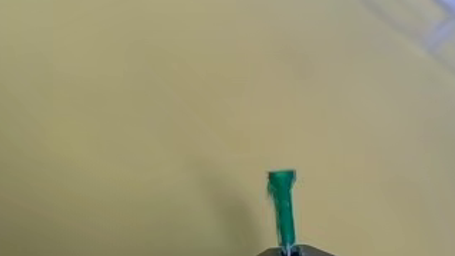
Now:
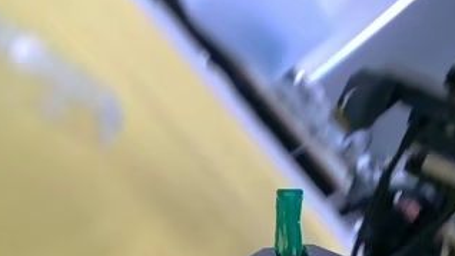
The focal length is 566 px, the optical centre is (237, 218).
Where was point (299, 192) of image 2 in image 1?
moved
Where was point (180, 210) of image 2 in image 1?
out of view
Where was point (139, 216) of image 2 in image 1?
out of view
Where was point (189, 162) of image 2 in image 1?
out of view
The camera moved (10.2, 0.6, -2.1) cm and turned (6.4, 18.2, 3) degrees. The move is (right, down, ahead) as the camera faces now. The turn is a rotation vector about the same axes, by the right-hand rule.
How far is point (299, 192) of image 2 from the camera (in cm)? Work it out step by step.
Match in image 1: it moved, so can't triangulate
Depth ≈ 10.4 cm
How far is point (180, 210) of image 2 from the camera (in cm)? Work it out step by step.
Match in image 1: out of view, so can't triangulate
Depth ≈ 37.0 cm
